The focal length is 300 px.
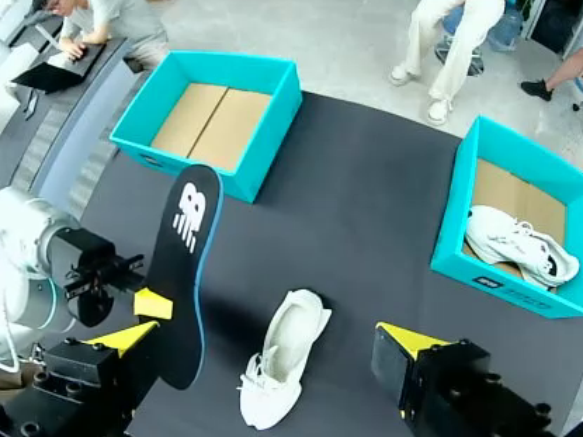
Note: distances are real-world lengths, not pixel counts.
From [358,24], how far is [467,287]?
81.41 inches

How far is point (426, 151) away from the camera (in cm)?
61.9

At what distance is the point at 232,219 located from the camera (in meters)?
0.635

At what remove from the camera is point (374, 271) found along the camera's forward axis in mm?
561

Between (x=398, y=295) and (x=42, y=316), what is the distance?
0.628 m

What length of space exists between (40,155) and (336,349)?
1265 mm

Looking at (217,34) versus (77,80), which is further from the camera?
(217,34)

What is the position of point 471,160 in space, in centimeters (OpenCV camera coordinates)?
(33.7, -10.6, 47.0)

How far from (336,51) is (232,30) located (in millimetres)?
888

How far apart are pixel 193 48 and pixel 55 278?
7.509ft

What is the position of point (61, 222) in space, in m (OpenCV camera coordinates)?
(-0.298, 0.005, 0.298)

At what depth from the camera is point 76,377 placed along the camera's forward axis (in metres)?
0.056

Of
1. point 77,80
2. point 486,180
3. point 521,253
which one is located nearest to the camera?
point 521,253

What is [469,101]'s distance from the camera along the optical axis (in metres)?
1.511

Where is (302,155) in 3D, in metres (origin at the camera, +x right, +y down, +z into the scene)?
(0.026, -0.143, 0.658)

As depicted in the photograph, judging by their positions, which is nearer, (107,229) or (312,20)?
(107,229)

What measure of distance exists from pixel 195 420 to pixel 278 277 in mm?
374

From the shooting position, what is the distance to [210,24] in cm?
207.0

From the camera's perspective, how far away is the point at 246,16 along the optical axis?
6.679 feet

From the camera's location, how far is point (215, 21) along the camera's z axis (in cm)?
207.3

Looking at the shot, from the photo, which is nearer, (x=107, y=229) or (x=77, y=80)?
(x=107, y=229)

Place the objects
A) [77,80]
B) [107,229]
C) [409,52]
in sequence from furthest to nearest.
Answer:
[409,52], [77,80], [107,229]

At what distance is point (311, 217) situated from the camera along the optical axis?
2.008 ft
